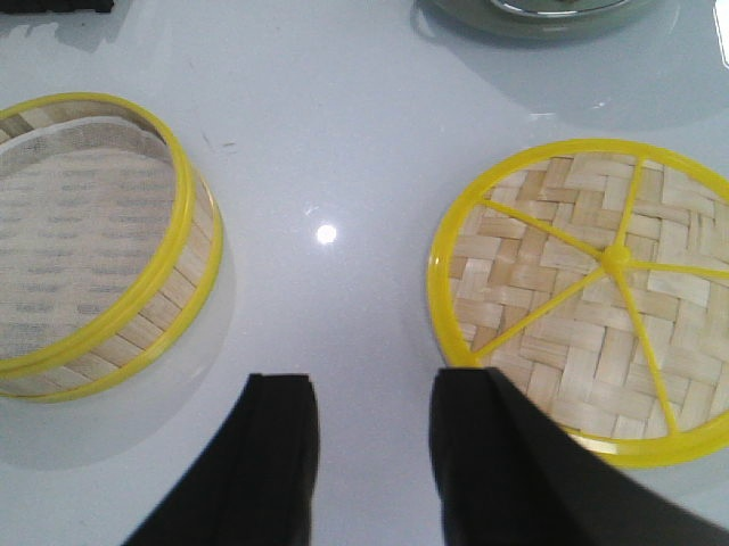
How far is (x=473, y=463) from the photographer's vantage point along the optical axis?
8.3cm

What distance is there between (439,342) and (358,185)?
146 mm

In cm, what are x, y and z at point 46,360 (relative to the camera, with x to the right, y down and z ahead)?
(-17.8, 5.7, 32.0)

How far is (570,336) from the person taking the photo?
32.8cm

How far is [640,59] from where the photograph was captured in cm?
45.6

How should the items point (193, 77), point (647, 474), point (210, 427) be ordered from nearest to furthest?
1. point (647, 474)
2. point (210, 427)
3. point (193, 77)

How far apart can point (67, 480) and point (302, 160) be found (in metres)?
0.278

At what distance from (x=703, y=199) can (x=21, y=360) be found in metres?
0.424

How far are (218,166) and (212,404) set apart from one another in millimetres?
195

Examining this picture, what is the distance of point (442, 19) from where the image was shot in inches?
19.87

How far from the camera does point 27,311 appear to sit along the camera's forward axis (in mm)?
383

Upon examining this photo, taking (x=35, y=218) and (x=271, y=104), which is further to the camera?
(x=271, y=104)

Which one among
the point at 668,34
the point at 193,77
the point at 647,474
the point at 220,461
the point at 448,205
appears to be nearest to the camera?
the point at 220,461

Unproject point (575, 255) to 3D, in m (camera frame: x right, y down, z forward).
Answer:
(0.132, -0.003, 0.345)

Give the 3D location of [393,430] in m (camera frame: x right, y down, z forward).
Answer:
(0.020, 0.106, 0.349)

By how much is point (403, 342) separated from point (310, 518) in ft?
0.934

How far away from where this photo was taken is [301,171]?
1.474ft

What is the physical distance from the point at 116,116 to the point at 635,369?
396mm

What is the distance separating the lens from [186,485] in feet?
0.254

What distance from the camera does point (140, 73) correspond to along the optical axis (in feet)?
1.718

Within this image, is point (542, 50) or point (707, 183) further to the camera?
point (542, 50)

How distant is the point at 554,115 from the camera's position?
443 mm

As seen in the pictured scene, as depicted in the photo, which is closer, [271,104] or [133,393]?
[133,393]
